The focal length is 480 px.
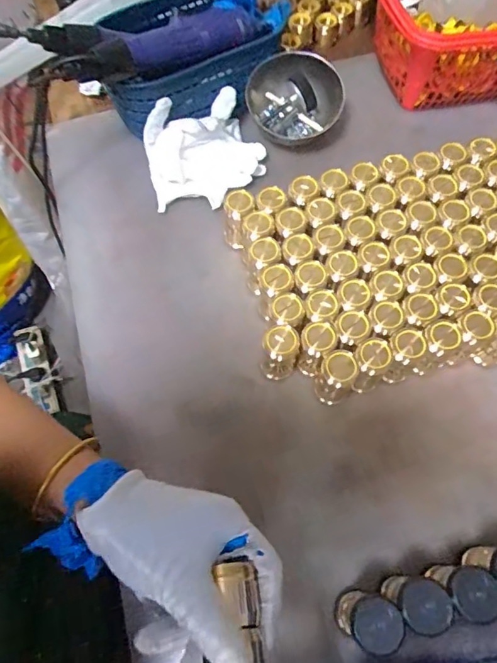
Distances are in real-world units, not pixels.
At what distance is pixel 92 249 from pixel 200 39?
255mm

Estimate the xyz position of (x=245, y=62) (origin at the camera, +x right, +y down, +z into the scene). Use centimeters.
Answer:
(-0.4, -30.5, 54.9)

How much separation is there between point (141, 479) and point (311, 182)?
1.090ft

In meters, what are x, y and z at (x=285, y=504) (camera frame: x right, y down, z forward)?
(0.033, 0.157, 0.439)

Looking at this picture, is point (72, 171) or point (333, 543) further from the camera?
point (72, 171)

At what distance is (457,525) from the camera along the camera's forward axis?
41.2 cm

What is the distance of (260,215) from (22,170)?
1.736 ft

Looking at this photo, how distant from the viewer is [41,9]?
73.9 cm

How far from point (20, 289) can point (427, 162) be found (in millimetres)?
861

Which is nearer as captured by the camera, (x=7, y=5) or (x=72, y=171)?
(x=72, y=171)

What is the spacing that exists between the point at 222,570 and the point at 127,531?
56 millimetres

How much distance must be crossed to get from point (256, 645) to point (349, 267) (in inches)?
12.24

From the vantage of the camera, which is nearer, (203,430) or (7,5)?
(203,430)

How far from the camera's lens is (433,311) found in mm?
426

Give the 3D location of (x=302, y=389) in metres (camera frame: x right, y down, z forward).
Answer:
(0.052, 0.055, 0.465)

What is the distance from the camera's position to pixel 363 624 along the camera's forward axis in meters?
0.32

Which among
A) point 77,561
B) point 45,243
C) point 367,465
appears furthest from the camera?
point 45,243

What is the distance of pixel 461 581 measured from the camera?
1.091 feet

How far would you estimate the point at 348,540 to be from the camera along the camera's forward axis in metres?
0.42

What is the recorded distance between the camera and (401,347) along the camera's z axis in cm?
42.2

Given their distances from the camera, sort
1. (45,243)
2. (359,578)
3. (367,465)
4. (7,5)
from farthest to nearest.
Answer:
(45,243) > (7,5) > (367,465) > (359,578)

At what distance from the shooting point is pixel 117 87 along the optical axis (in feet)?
1.69

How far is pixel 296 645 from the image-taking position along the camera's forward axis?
376 mm
